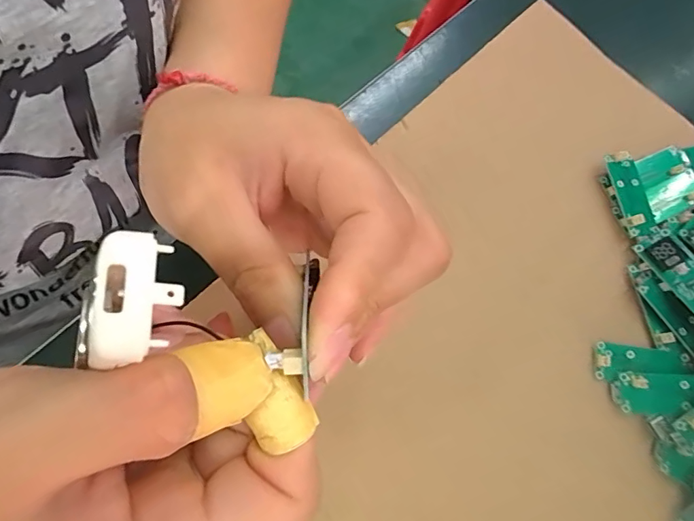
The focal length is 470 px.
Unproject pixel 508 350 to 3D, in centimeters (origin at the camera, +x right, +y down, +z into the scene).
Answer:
(9.1, 5.1, 26.5)

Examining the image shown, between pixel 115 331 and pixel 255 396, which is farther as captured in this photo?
pixel 255 396

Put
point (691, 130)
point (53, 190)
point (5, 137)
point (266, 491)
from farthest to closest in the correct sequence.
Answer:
point (691, 130) → point (53, 190) → point (5, 137) → point (266, 491)

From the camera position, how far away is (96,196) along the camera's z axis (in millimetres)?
202

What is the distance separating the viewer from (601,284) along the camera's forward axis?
0.822 ft

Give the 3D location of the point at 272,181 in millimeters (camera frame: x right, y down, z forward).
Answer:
(-21, -22, 132)

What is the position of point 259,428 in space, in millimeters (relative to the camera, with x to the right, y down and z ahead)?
(-21, 40, 110)

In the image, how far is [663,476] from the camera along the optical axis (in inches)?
8.74

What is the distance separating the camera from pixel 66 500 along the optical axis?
9.2 cm

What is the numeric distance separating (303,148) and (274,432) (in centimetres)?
7.2

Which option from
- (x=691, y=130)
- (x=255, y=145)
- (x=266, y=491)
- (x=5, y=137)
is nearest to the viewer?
(x=266, y=491)

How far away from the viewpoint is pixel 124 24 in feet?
0.547

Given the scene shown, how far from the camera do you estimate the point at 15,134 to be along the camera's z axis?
163mm

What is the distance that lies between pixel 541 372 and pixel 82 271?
0.258 metres

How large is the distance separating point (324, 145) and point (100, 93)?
107mm

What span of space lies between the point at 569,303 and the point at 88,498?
0.762 feet

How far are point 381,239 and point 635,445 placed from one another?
19.8 centimetres

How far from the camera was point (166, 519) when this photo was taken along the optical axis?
0.312ft

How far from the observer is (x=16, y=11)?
0.138 meters

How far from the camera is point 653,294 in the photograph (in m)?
0.245

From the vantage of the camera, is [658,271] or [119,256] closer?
[119,256]

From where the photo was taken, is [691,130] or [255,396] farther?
[691,130]

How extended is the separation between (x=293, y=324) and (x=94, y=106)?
0.125m
